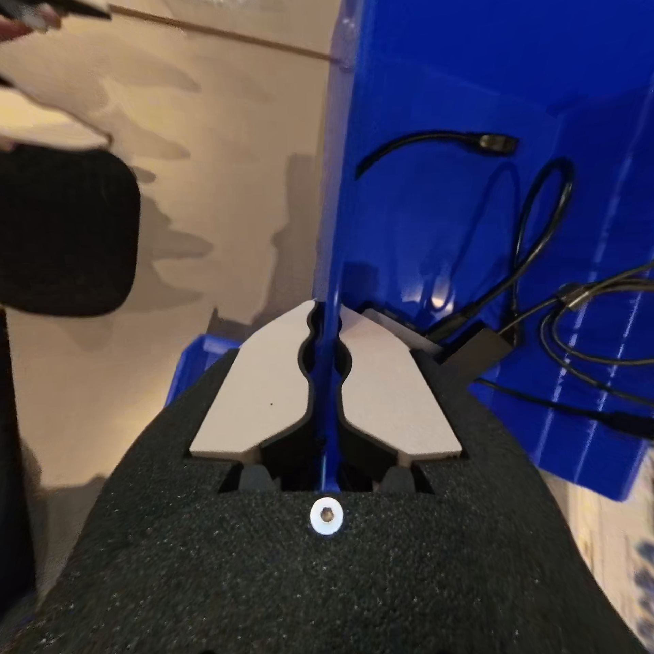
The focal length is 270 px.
How far from the camera would you say the point at 356,83 is?
9.1 centimetres
Let me know whether the point at 50,159 is farther from the camera than 56 centimetres. Reply YES or NO.
NO
What's the camera's distance to the point at 581,123?
18.6 centimetres
